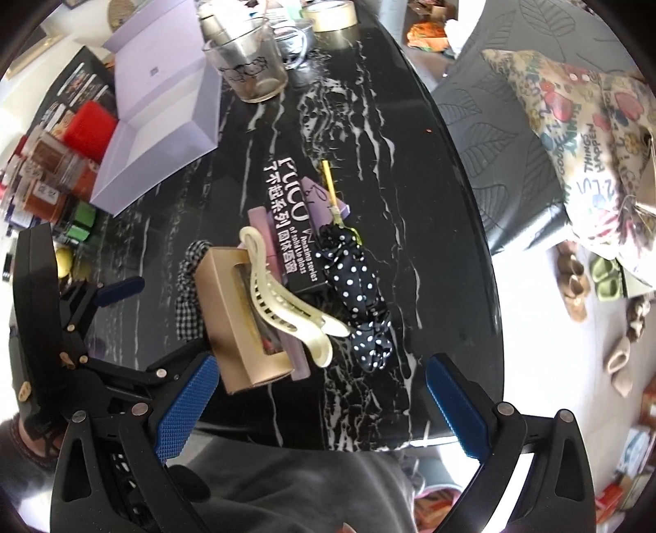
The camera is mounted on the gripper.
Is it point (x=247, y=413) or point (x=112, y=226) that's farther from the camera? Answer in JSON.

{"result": "point (x=112, y=226)"}

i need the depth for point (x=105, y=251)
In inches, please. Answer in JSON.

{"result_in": 11.4}

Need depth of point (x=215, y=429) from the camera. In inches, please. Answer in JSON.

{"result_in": 7.6}

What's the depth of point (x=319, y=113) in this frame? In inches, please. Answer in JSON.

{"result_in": 9.5}

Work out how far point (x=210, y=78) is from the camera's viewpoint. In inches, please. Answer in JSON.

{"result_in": 10.7}

